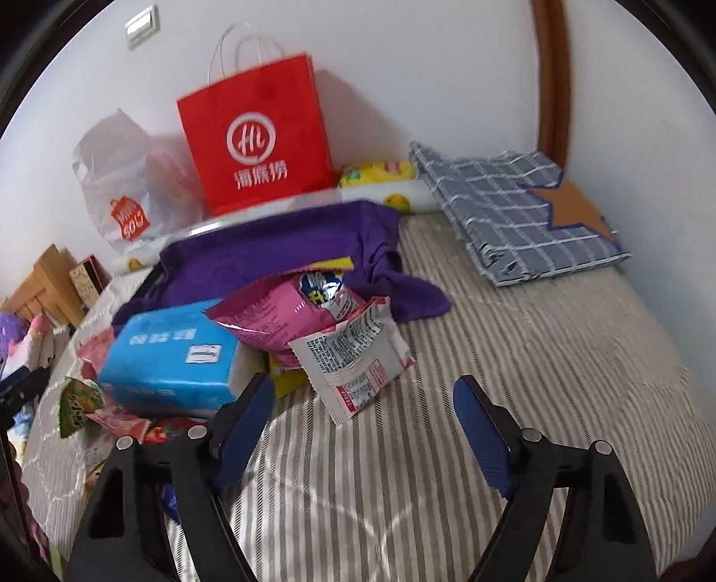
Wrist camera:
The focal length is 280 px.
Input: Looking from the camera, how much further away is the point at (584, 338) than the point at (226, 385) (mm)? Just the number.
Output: 51
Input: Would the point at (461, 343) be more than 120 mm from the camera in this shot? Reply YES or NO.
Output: YES
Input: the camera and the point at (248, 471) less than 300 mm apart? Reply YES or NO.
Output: YES
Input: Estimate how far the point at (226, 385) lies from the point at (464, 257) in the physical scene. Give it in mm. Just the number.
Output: 276
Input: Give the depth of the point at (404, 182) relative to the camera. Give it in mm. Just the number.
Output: 391
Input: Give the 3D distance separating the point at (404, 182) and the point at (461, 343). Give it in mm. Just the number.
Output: 282
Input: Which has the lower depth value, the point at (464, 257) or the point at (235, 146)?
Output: point at (464, 257)
